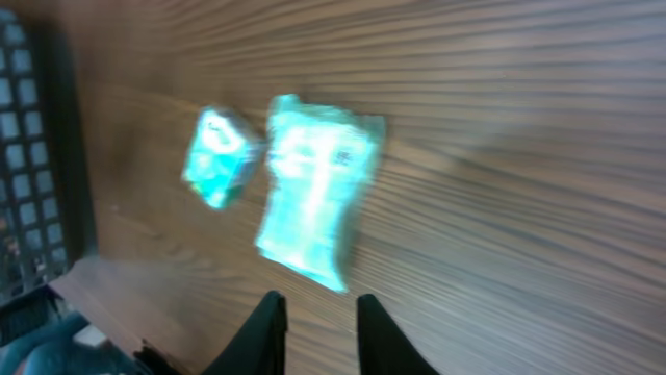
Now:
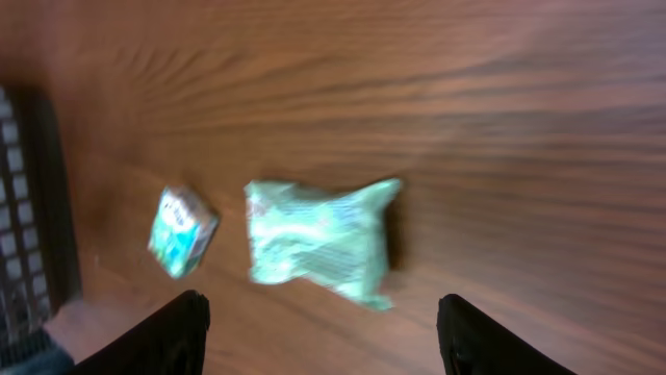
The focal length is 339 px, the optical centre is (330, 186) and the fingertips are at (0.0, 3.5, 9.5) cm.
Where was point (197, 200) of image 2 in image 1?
[243, 119]
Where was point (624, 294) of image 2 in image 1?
out of view
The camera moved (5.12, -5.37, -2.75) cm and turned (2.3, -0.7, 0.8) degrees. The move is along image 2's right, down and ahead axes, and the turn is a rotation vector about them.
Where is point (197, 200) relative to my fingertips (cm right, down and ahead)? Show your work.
Same point in image 1: (243, 119)
Lens distortion: small
Without the rotation = (243, 119) rotated by (-2.3, 0.7, -0.8) degrees = (247, 134)
Disparity in y = 134 - 200 = -66 px
Pixels from centre = 134 - 186 = -52 px
Depth = (focal length · move down - pixels from centre · move ahead) / disparity = (339 · (-5.37) - (-52) · (-2.75)) / (-66) = (-1820.43 - 143) / (-66) = -1963.43 / (-66) = 29.7 cm
Right of the camera = (x - centre x) · depth / focal length = (197 - 330) · 29.7 / 339 = -11.7 cm
Down from the camera = (y - centre y) · depth / focal length = (200 - 186) · 29.7 / 339 = 1.2 cm
Offset = (right, down, depth) - fingertips = (-11.7, 1.2, 29.7) - (0.0, 3.5, 9.5) = (-11.7, -2.3, 20.2) cm
Between the fingers? no
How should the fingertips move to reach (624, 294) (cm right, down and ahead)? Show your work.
Same point in image 1: out of view, so can't triangulate
Estimated depth ≈ 15.5 cm
Right of the camera ≈ 13.6 cm
Down from the camera ≈ 5.0 cm
Offset = (right, down, depth) - fingertips = (13.6, 5.0, 15.5) - (0.0, 3.5, 9.5) = (13.6, 1.5, 6.0) cm
Between the fingers? no
